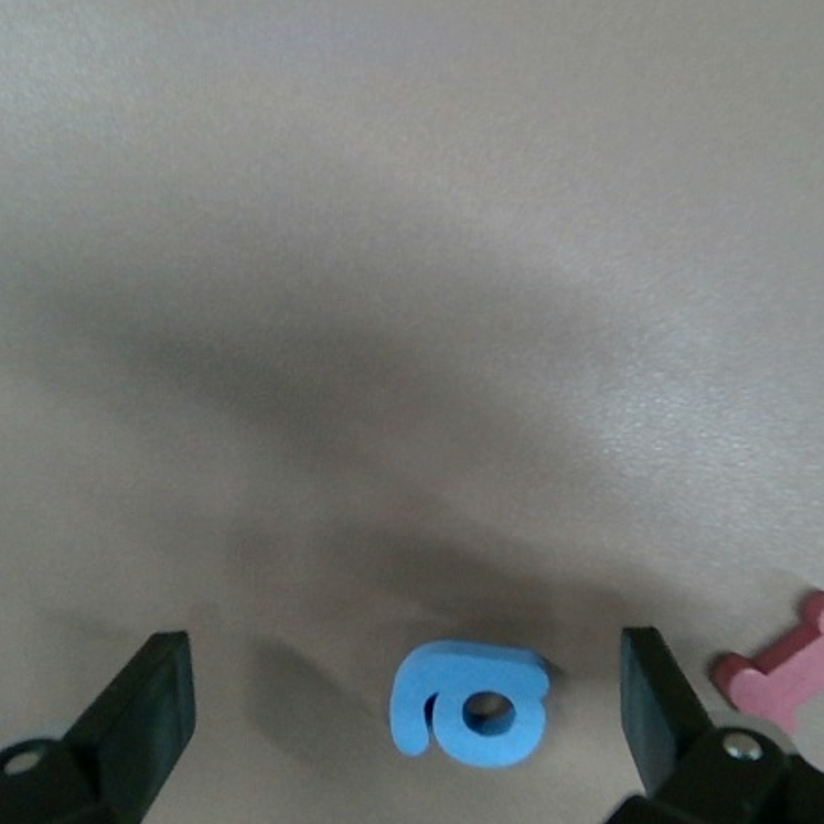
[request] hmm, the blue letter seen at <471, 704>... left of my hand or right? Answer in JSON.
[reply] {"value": "right"}
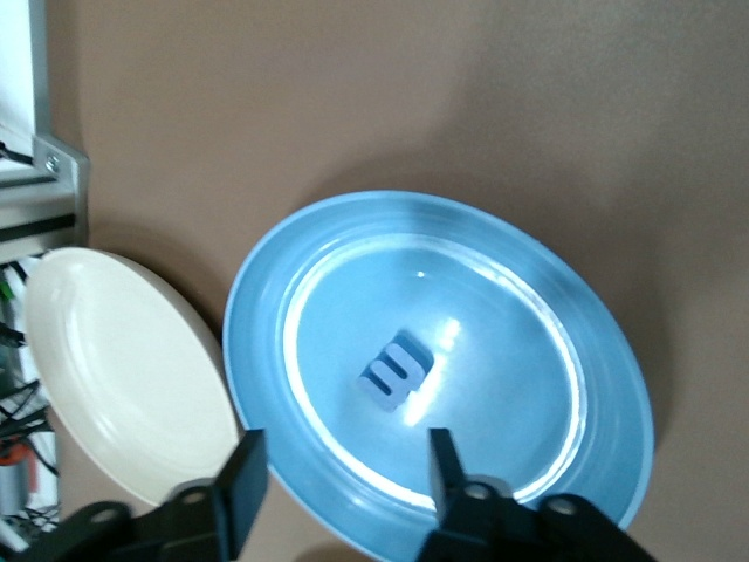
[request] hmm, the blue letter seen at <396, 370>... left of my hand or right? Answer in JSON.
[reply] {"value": "right"}
